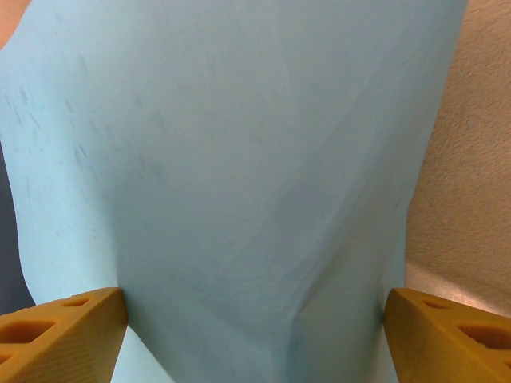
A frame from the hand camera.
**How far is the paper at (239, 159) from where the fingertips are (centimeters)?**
4.3 cm

